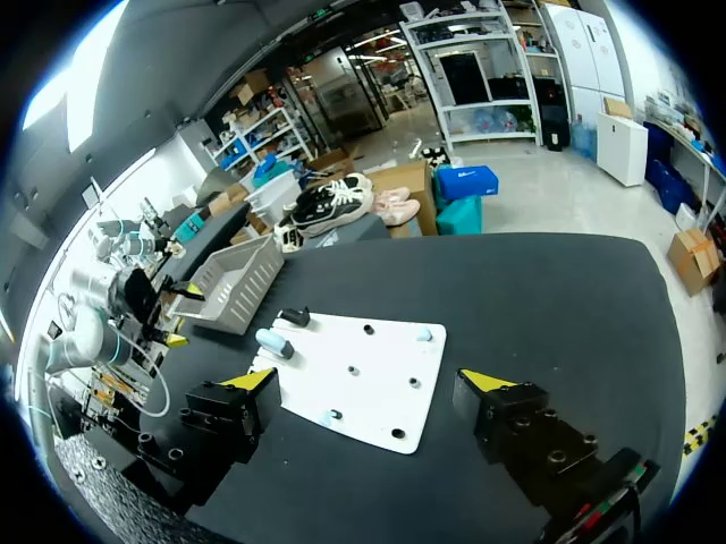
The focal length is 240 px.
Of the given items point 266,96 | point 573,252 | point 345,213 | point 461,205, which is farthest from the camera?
point 266,96

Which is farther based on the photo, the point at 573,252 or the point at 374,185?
the point at 374,185

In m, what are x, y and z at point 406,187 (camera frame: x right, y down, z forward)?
(0.187, -0.470, 1.082)

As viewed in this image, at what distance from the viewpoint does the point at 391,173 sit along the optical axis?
1264 mm

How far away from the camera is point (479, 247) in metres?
0.35

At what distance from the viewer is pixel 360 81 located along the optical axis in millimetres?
3717

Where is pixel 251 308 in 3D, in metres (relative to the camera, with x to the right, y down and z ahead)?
(-0.250, 0.052, 0.468)

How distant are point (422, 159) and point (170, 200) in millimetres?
4662

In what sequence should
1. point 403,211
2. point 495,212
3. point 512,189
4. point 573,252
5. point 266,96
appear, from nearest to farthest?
point 573,252 → point 403,211 → point 495,212 → point 512,189 → point 266,96

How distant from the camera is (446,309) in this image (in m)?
0.30

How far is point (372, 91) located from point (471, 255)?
553.9 centimetres

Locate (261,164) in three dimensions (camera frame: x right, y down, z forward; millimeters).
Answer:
(-1220, -1374, 2303)

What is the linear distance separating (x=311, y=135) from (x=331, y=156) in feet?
3.11

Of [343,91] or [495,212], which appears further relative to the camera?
[343,91]

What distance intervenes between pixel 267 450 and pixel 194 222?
2254mm

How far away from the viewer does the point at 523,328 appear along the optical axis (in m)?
0.24

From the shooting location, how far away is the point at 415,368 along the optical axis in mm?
261

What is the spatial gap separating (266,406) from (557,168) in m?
2.66

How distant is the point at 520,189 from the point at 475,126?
135.3cm

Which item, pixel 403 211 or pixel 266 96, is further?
pixel 266 96

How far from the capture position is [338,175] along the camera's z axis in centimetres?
238.0

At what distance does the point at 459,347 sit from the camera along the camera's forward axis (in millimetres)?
263

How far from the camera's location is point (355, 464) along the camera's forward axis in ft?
0.70
